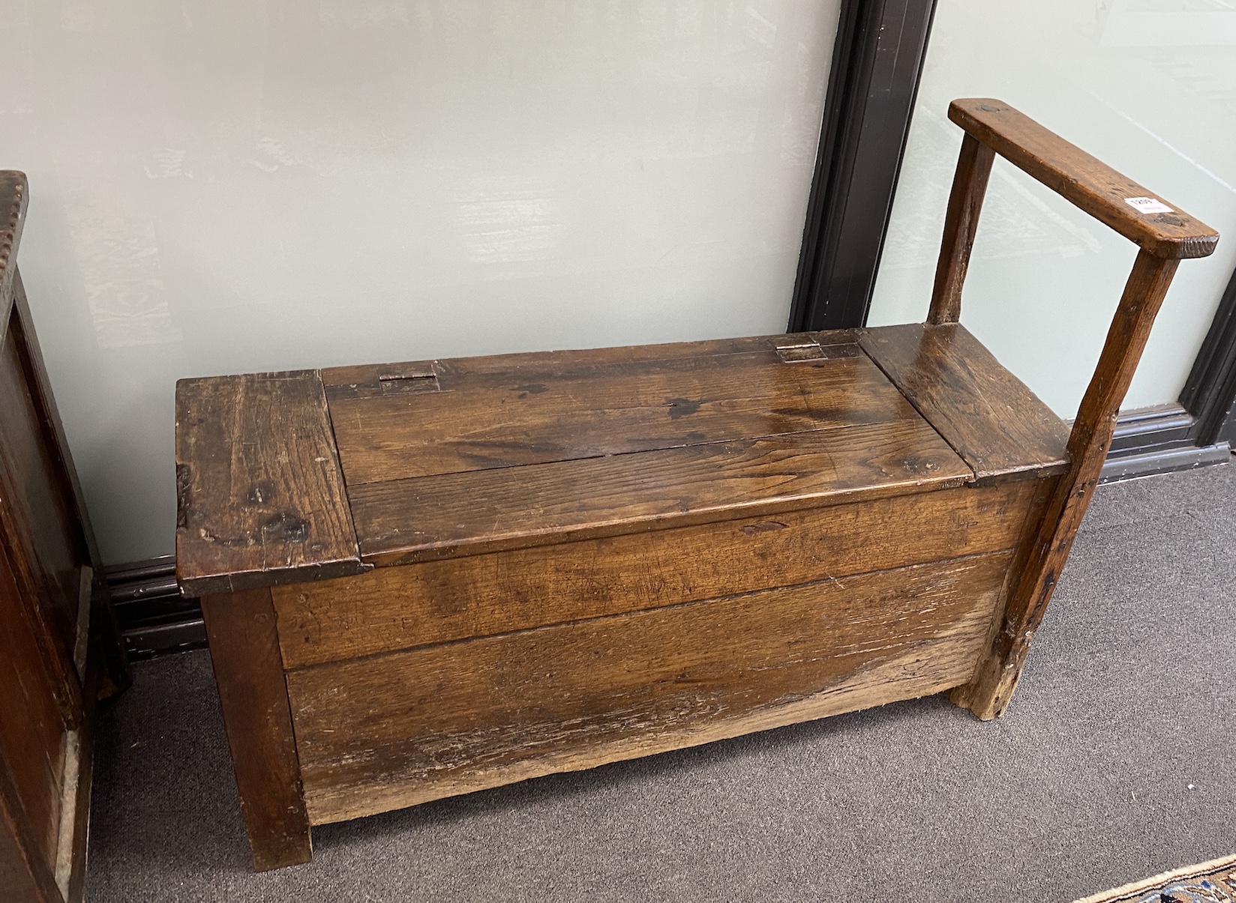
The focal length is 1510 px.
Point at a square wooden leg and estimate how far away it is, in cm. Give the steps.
Pixel: (259, 727)
Edge pixels: (234, 593), (283, 865)
Span in pixels = sqrt((283 - 234)^2 + (865 - 593)^2) = 276 px
True span ≈ 33.0 cm
Distance = focal length * true span / span in pixels = 1510 * 33.0 / 276 = 180.5 cm
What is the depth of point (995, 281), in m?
2.461
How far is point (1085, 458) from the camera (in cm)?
193.0
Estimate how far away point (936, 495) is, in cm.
191.9
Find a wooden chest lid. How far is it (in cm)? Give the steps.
Pixel: (579, 444)
Edge pixels: (183, 487), (1036, 400)
Span in pixels = sqrt((1036 - 183)^2 + (487 - 400)^2) = 857 px
True span ≈ 107.5 cm
Distance = focal length * true span / span in pixels = 1510 * 107.5 / 857 = 189.4 cm
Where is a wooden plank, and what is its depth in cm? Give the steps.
Pixel: (635, 573)
Edge pixels: (283, 629), (1025, 512)
Span in pixels = sqrt((1025 - 283)^2 + (629 - 512)^2) = 751 px
True span ≈ 91.4 cm
Distance = focal length * true span / span in pixels = 1510 * 91.4 / 751 = 183.8 cm
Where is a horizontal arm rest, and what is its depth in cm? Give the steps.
Pixel: (1084, 179)
Edge pixels: (953, 103), (1207, 253)
Span in pixels = sqrt((1207 - 953)^2 + (253 - 103)^2) = 295 px
True span ≈ 37.2 cm
Distance = focal length * true span / span in pixels = 1510 * 37.2 / 295 = 190.4 cm
